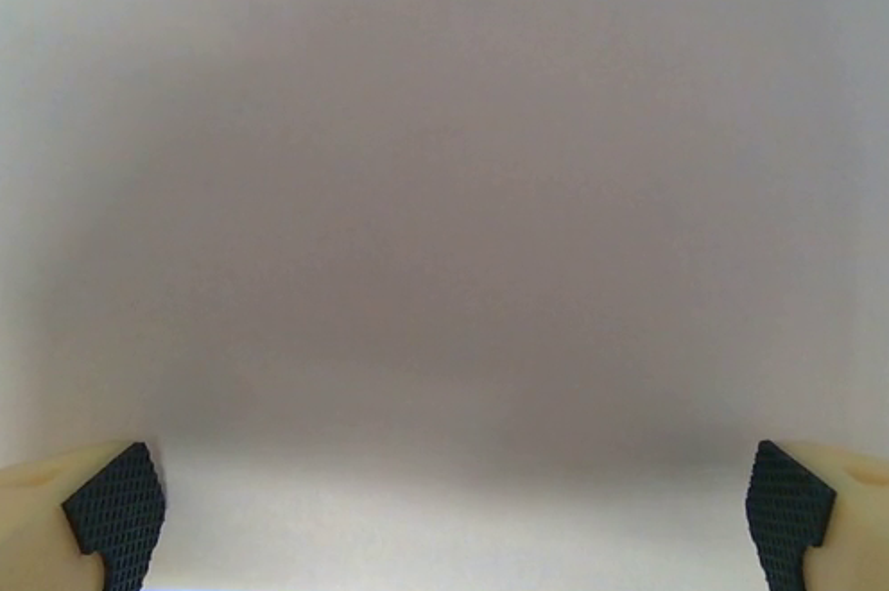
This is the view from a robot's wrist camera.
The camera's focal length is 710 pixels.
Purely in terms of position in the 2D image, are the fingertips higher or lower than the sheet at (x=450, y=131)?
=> Lower.
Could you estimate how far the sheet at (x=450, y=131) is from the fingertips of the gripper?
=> 0.045 m.
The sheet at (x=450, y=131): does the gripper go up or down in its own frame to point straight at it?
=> Up.
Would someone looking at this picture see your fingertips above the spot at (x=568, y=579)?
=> Yes.
